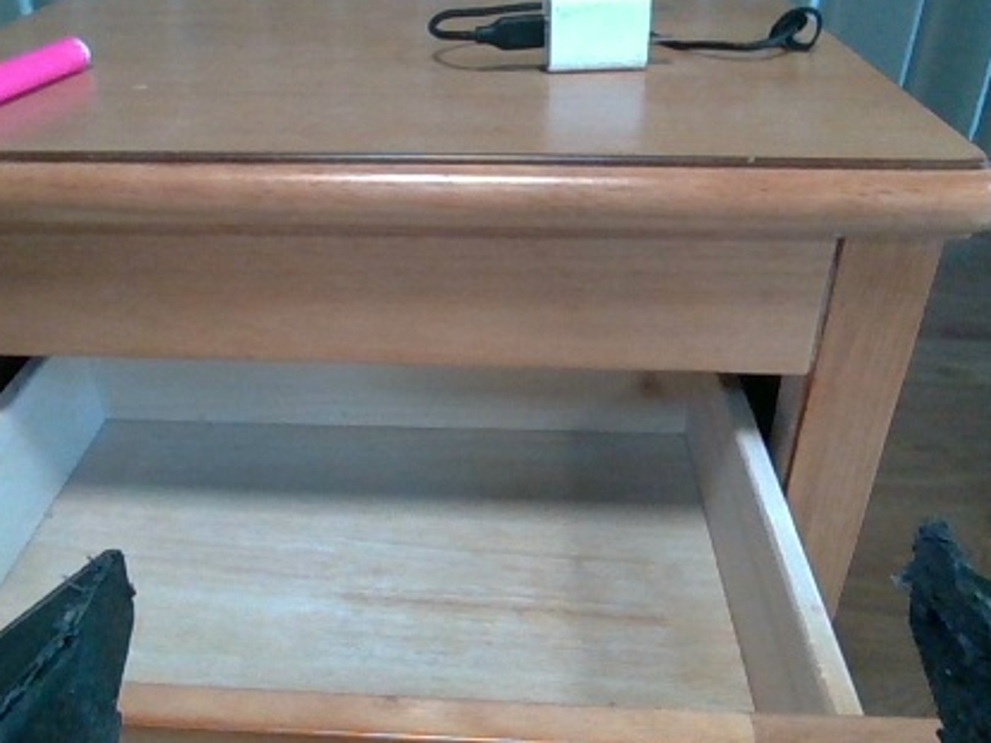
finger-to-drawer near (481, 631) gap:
33.4 cm
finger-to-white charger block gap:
39.6 cm
